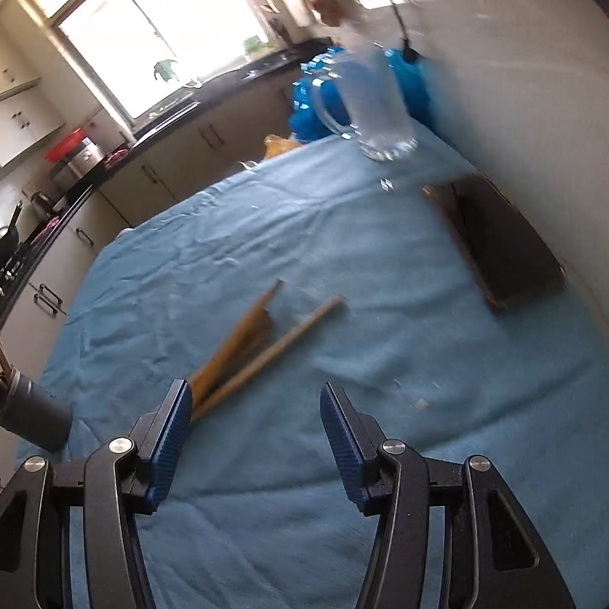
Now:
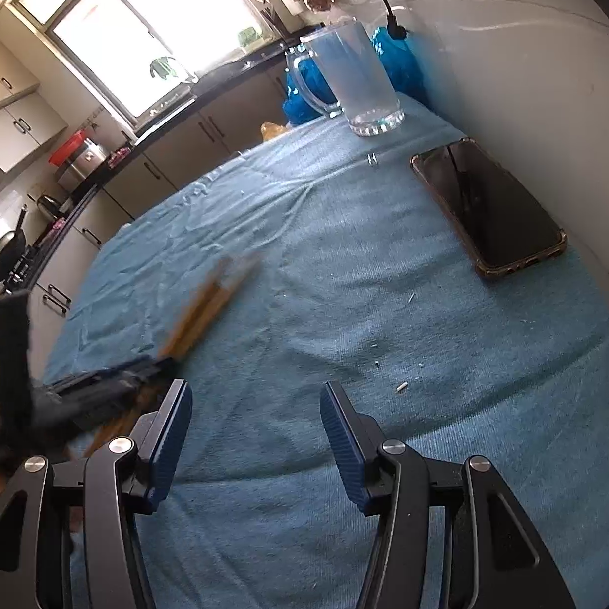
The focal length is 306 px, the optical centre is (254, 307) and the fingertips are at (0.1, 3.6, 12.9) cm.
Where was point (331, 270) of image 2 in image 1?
[351, 293]
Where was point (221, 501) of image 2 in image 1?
[250, 512]
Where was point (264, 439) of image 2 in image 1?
[292, 453]
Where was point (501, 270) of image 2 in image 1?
[507, 301]
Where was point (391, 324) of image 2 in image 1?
[409, 347]
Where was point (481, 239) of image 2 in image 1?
[489, 271]
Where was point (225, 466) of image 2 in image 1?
[252, 479]
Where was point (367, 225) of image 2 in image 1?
[384, 251]
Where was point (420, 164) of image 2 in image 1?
[434, 195]
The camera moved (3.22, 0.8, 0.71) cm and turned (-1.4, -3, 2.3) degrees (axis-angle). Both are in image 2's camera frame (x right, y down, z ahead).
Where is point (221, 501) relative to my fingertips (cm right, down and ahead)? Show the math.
Match in image 1: (250, 512)
Lens distortion: too large to triangulate
Depth by eye ≈ 16.6 cm
Right of the camera ≈ -2.1 cm
Down from the camera ≈ 12.3 cm
Offset = (right, down, depth) - fingertips = (-2.1, 12.3, 16.6) - (0.1, 3.6, 12.9) = (-2.2, 8.7, 3.7) cm
Would the fingertips close on that exact spot? no
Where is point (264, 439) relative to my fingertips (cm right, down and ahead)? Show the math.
Match in image 1: (292, 453)
Lens distortion: significant, but it mostly cancels in the depth
Corrected for the turn = (292, 453) rotated by (1.4, 3, -2.3) degrees = (314, 443)
Shift in x = 314 - 264 = 50 px
Pixels from centre = 314 - 254 = 60 px
Depth = (focal length * move right - pixels from centre * move ahead) / shift = (306 * 3.22 - 60 * 0.71) / 50 = (985.32 - 42.6) / 50 = 942.72 / 50 = 18.9 cm
Right of the camera ≈ 0.7 cm
Down from the camera ≈ 8.7 cm
Offset = (right, down, depth) - fingertips = (0.7, 8.7, 18.9) - (0.1, 3.6, 12.9) = (0.6, 5.1, 6.0) cm
Would the fingertips close on that exact spot? no
